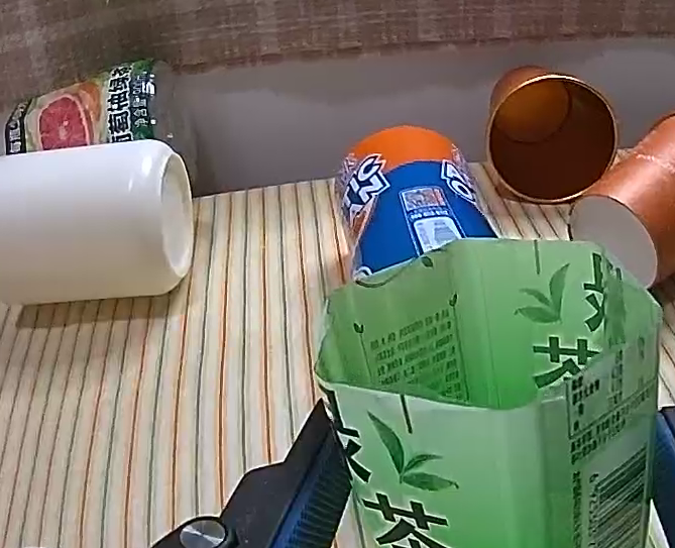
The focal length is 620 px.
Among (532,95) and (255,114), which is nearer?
(532,95)

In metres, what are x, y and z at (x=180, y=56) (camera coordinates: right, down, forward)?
(-0.100, -0.127, 0.350)

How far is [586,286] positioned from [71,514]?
19.6 centimetres

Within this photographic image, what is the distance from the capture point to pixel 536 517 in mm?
84

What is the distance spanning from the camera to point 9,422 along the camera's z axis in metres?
0.239

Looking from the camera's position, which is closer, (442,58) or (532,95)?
(532,95)

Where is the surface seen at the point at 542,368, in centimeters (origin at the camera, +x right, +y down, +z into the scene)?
(4.2, 2.0, 12.4)

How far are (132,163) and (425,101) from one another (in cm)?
20.4

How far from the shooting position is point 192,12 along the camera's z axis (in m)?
0.334

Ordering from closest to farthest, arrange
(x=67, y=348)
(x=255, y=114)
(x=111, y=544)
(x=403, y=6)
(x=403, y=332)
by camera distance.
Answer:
(x=403, y=332) < (x=111, y=544) < (x=67, y=348) < (x=403, y=6) < (x=255, y=114)

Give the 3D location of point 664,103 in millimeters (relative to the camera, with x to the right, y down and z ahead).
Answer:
(238, -129, 403)

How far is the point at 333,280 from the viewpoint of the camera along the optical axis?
0.965 feet

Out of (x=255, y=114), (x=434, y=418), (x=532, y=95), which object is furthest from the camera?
(x=255, y=114)

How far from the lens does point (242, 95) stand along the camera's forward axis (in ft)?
1.214

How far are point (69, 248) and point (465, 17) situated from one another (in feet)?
0.858

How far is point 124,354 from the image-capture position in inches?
10.43

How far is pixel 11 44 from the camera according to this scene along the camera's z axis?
12.81 inches

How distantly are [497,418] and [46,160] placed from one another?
250 millimetres

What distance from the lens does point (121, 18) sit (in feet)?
1.081

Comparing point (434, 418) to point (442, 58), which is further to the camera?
point (442, 58)

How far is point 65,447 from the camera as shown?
0.750ft

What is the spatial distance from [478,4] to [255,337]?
238 millimetres

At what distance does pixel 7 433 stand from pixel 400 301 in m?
0.206
